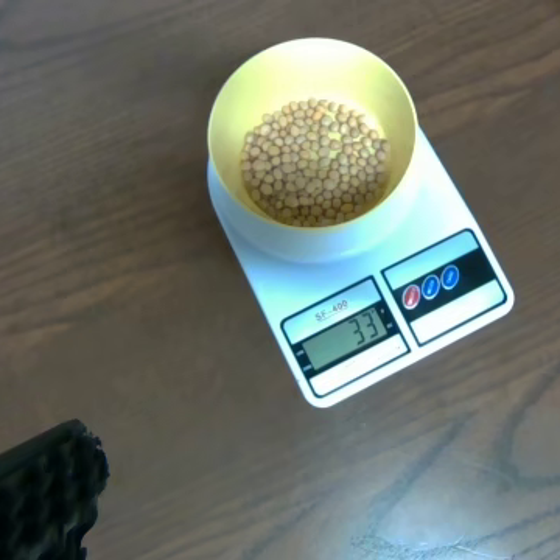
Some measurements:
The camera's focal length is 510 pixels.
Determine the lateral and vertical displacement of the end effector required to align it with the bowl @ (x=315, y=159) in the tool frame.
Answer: left 0.7 inches; up 0.0 inches
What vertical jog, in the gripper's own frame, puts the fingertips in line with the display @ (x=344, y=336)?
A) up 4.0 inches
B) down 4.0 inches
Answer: B
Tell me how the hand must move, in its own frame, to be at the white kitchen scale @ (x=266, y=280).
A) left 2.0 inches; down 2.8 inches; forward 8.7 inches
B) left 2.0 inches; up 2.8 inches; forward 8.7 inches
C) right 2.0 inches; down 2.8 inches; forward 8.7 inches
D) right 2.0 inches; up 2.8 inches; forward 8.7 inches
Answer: A
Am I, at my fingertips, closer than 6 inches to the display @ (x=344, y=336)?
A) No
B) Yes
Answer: A
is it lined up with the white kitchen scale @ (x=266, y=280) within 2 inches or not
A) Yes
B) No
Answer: B
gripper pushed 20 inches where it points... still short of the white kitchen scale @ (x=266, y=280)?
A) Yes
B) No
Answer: B
